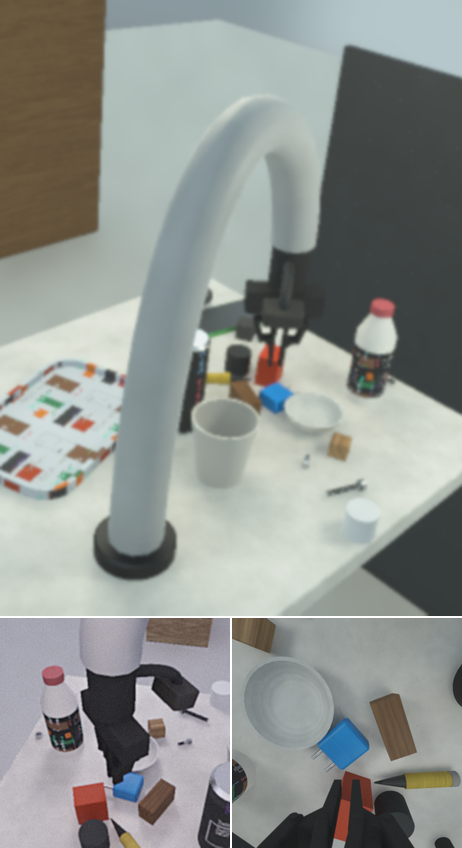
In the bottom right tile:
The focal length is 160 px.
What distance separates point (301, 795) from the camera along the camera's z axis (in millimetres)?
196

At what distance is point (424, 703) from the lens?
15.4 cm

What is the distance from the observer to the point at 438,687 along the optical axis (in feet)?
0.487

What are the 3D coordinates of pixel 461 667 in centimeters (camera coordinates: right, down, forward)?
(10.2, -5.9, 13.5)

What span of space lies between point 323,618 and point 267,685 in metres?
0.079

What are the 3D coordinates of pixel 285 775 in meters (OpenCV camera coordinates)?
(-0.070, 0.048, 0.190)

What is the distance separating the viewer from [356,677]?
0.504ft

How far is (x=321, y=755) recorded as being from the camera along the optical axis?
0.179 metres

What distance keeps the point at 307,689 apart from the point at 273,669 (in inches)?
1.22

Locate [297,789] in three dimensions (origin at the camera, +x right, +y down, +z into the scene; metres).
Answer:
(-0.058, 0.066, 0.194)

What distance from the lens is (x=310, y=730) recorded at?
16.3cm

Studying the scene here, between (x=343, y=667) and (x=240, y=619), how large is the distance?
8.4 cm

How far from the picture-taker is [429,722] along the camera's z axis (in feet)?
0.519

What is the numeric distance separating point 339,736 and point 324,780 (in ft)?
0.225

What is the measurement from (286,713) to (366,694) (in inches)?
3.26

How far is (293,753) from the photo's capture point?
0.596 ft

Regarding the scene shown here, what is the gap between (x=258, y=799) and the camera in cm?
20.2

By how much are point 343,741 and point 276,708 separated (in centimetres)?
7.7
